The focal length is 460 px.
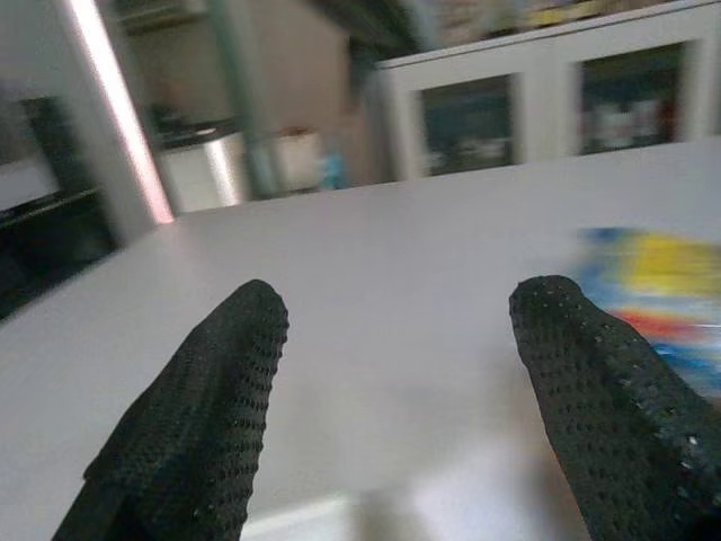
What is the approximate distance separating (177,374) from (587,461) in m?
0.07

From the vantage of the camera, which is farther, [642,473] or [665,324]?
[665,324]

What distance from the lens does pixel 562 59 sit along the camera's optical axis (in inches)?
36.49

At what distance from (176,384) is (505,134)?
1.06 meters

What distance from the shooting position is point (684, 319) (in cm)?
21.0

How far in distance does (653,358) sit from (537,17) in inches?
49.29

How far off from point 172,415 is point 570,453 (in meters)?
0.07

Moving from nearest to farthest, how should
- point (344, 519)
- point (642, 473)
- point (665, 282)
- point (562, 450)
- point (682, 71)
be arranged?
point (642, 473), point (562, 450), point (344, 519), point (665, 282), point (682, 71)

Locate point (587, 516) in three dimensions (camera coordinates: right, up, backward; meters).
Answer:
(0.036, -0.040, -0.073)

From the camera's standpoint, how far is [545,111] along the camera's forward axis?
97.2 cm

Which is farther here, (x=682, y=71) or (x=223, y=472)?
(x=682, y=71)

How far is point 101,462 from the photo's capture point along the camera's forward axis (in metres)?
0.06

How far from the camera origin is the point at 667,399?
6.0 cm

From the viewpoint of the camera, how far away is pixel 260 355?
88 millimetres

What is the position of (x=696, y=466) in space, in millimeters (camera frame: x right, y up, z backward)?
(39, -23, -54)

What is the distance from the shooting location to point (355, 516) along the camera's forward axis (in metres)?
0.18

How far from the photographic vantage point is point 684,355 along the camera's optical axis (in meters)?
0.20

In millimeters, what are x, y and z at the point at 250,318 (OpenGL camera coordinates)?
(-21, -9, -84)

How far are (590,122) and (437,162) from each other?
1.127ft

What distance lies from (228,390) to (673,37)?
1.14 meters

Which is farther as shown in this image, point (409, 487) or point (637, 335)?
point (409, 487)

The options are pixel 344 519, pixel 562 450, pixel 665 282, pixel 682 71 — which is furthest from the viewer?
pixel 682 71

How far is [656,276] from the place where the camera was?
9.41 inches
